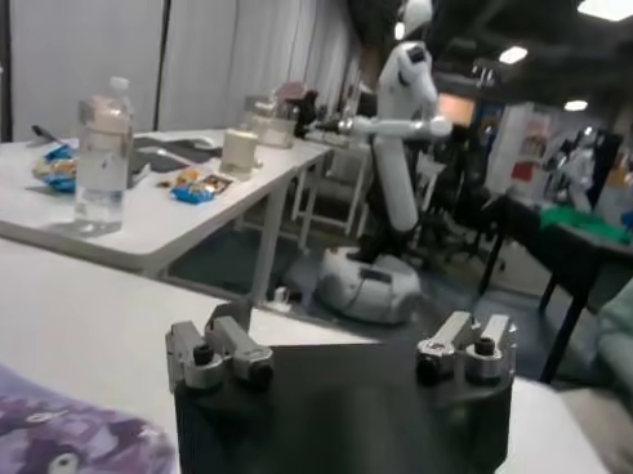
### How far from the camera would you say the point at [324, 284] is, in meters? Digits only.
2.315

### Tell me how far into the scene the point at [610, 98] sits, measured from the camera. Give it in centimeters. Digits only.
644.2

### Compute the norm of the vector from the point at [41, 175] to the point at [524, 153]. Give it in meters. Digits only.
4.942

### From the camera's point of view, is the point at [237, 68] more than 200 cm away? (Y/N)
Y

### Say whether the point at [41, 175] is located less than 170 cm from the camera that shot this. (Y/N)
Y

